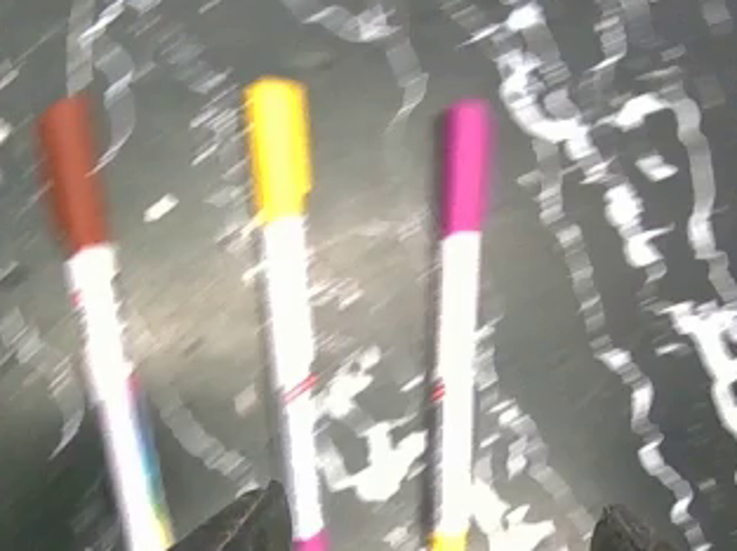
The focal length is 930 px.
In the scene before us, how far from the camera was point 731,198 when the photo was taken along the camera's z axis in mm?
326

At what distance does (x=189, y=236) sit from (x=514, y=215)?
0.339 ft

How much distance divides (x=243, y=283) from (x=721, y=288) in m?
0.167

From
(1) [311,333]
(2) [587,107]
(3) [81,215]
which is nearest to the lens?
(3) [81,215]

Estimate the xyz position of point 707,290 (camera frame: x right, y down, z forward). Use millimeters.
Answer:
(120, 5, 320)

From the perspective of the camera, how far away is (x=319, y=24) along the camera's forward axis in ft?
0.976

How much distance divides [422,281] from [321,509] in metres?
0.078

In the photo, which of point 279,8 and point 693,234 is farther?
point 693,234

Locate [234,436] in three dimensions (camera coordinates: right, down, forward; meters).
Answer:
(-0.040, 0.048, 0.275)

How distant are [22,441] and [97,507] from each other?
27 millimetres

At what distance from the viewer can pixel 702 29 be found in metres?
0.332

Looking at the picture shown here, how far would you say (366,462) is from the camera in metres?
0.283

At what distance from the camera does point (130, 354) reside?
27.2cm

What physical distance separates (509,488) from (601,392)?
4.6 centimetres

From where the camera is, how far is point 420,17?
1.003ft

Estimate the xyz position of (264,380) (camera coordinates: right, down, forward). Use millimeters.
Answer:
(-31, 32, 279)

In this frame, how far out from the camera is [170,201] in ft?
0.918

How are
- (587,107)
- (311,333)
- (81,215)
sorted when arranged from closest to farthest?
(81,215), (311,333), (587,107)

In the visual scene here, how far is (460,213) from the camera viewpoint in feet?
0.961

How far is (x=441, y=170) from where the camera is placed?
11.86 inches

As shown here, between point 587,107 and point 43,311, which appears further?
point 587,107

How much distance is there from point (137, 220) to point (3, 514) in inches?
3.57

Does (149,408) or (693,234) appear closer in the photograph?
(149,408)
